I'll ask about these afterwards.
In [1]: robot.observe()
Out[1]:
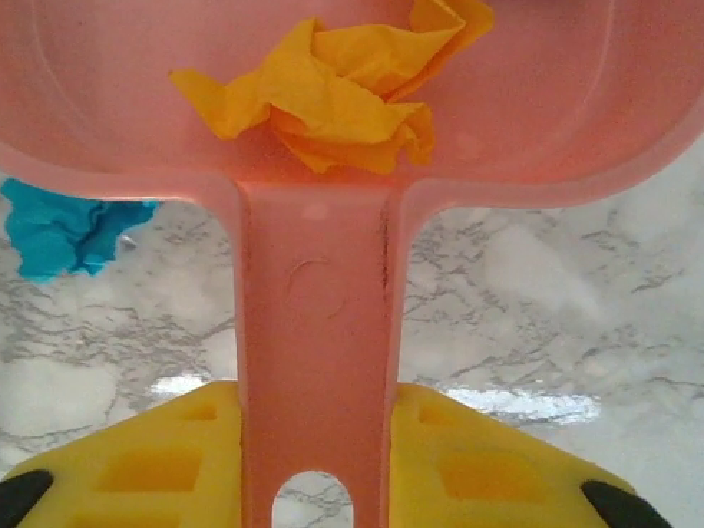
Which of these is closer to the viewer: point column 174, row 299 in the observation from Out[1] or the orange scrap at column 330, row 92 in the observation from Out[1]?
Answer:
the orange scrap at column 330, row 92 in the observation from Out[1]
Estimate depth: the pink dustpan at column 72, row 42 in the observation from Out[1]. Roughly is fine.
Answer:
0.11 m
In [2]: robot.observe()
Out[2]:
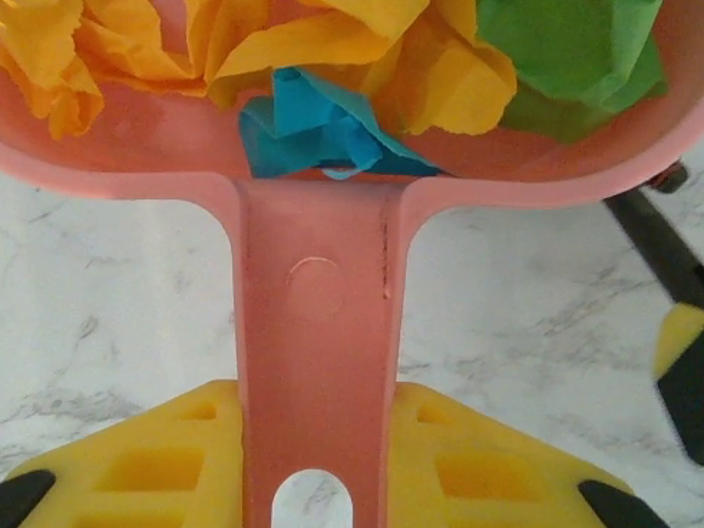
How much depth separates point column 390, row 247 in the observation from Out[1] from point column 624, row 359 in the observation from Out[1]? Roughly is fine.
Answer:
0.09 m
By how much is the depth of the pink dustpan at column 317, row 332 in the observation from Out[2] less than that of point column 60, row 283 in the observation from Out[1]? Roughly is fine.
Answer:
0.07 m
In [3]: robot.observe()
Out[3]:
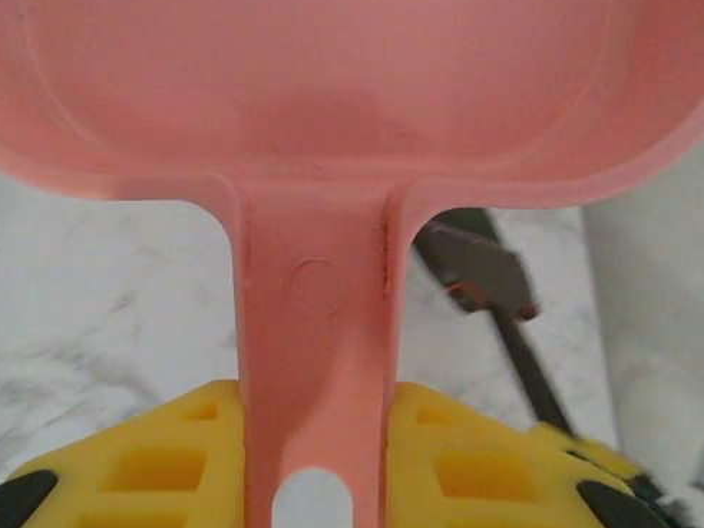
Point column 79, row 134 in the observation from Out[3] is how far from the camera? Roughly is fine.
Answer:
0.11 m
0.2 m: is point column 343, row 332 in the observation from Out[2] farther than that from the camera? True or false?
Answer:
false
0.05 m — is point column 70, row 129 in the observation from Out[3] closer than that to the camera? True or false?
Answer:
false
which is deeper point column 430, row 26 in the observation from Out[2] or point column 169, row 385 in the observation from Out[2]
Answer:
point column 169, row 385 in the observation from Out[2]
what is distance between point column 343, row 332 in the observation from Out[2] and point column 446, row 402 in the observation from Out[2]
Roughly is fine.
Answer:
0.02 m
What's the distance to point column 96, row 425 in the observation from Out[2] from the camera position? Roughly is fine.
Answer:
0.31 m
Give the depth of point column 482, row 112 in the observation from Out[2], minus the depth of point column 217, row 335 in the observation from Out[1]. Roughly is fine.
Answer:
-0.07 m
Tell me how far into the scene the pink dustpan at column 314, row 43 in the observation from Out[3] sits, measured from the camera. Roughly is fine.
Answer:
0.11 m
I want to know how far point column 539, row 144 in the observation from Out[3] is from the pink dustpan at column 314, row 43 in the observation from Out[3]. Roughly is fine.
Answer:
0.05 m
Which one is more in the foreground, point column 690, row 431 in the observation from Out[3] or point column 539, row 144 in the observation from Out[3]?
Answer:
point column 539, row 144 in the observation from Out[3]
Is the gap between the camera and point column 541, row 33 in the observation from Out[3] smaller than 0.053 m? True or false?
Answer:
false
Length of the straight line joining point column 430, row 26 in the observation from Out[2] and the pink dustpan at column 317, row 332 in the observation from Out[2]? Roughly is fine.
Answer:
0.05 m
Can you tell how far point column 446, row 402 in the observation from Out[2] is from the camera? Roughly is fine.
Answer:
0.09 m
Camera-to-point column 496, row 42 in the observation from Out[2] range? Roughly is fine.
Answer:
0.09 m
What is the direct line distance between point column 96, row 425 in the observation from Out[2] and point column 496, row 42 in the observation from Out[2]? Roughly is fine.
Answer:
0.30 m
